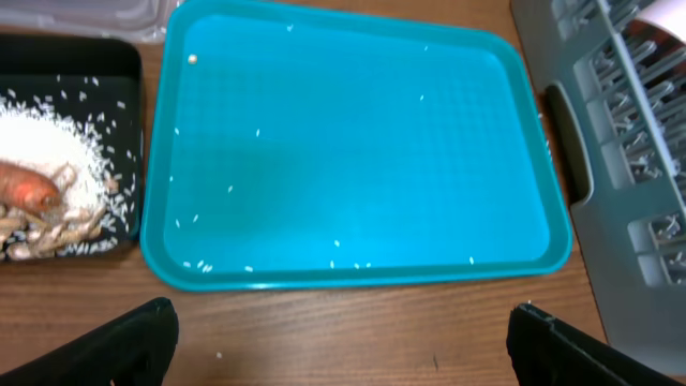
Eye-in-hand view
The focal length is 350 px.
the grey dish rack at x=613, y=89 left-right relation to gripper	Right.
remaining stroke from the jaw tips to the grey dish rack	0.299 meters.
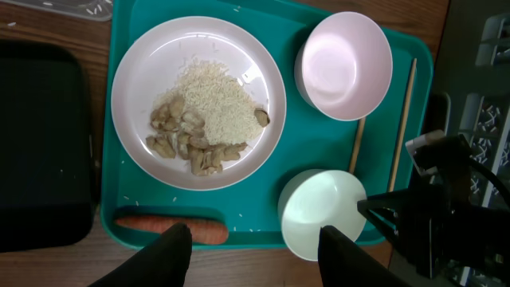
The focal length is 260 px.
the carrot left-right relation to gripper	Left.
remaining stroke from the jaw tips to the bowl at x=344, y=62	0.277 meters.
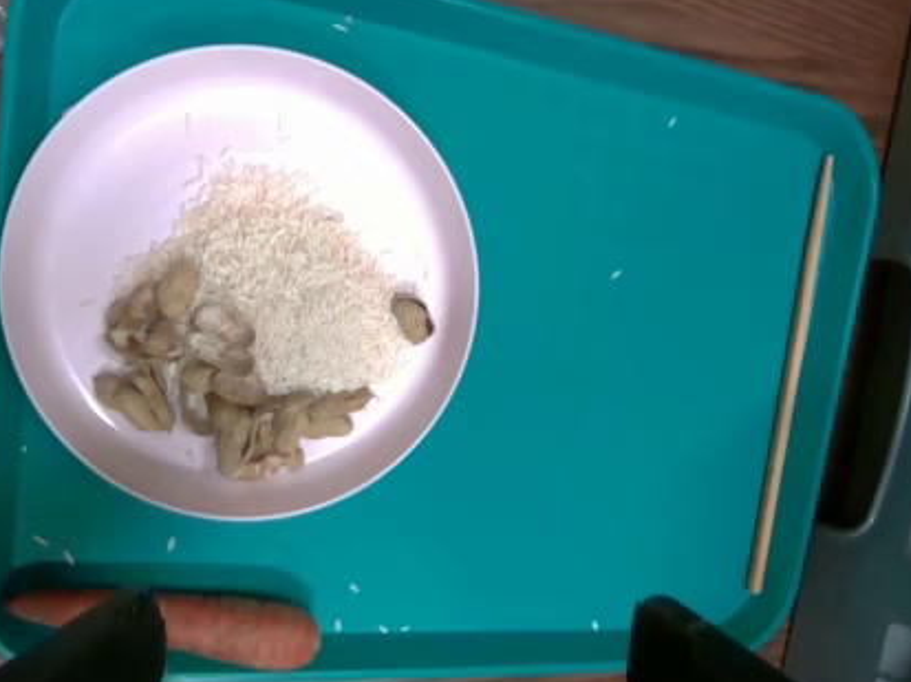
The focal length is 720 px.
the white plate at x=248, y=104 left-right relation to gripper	Left.
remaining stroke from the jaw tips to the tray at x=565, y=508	0.223 meters.
